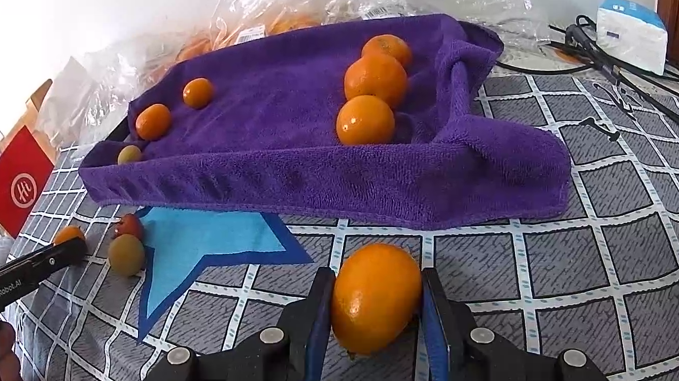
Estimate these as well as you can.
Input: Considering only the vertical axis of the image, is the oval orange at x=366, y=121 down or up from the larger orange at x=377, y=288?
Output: Up.
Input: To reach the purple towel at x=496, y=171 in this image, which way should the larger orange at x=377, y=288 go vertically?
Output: Up.
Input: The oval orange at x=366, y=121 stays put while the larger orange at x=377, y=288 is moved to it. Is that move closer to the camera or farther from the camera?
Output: Farther.
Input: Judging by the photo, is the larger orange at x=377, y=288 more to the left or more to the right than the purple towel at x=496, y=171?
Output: Left.
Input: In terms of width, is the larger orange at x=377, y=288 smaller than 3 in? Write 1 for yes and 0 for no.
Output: 1
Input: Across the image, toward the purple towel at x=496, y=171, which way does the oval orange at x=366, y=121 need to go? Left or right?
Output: Right.
